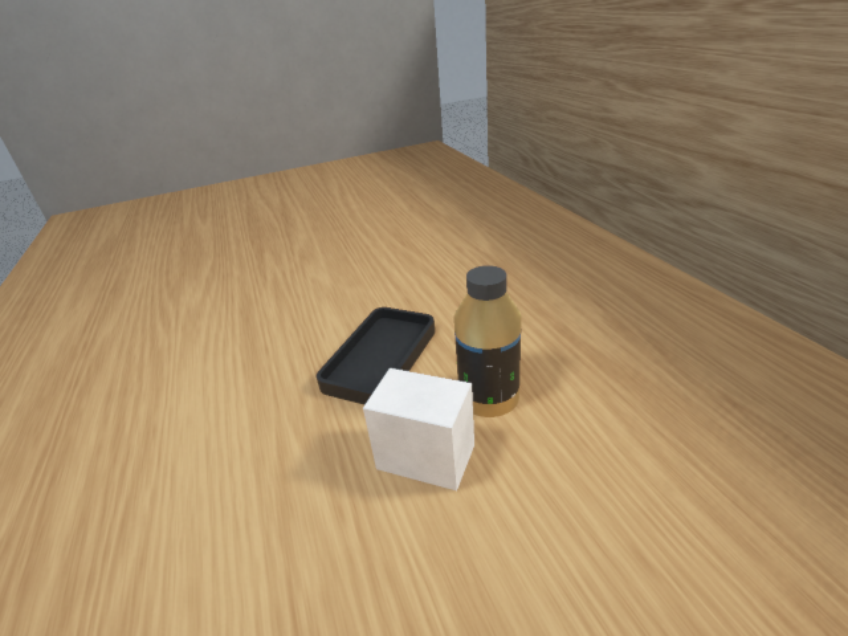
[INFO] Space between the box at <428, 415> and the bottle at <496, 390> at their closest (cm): 3.2
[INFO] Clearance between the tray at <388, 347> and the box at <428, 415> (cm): 3.2
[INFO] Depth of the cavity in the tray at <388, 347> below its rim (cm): 1.2
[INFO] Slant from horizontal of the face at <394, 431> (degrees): 90
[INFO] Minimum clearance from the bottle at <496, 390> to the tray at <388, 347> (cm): 5.6
